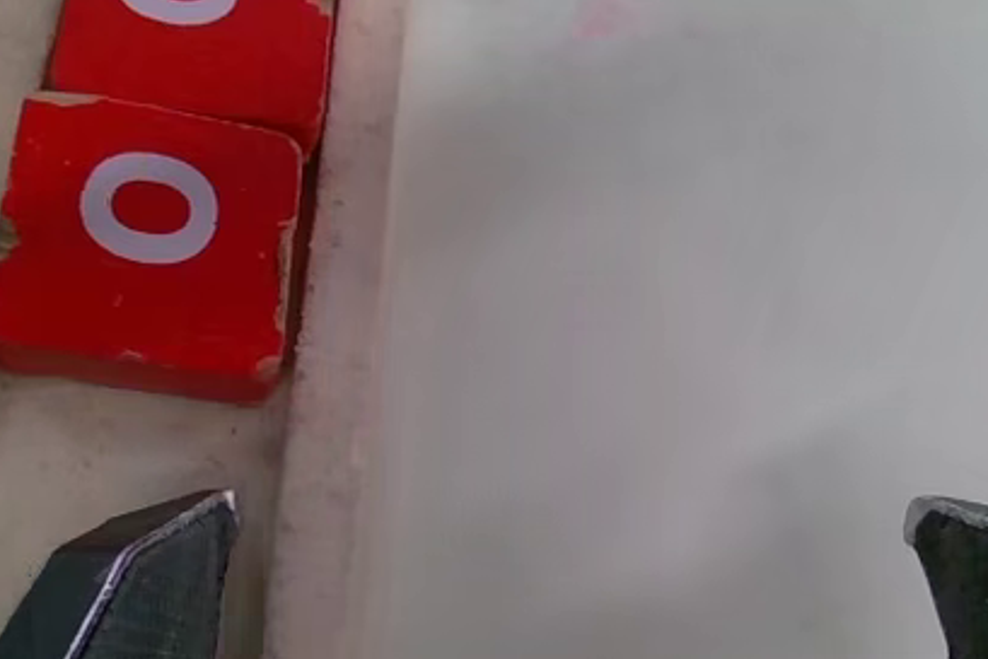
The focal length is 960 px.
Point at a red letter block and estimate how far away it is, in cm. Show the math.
Location: (141, 278)
Edges: (7, 227), (292, 269)
Apparent span = sqrt((292 - 7)**2 + (269 - 227)**2) = 288 px
True span ~ 3.1 cm
Distance = focal length * true span / apparent span = 960 * 3.1 / 288 = 10.3 cm
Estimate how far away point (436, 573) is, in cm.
10.7
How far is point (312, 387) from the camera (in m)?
0.108
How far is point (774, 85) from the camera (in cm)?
14.5
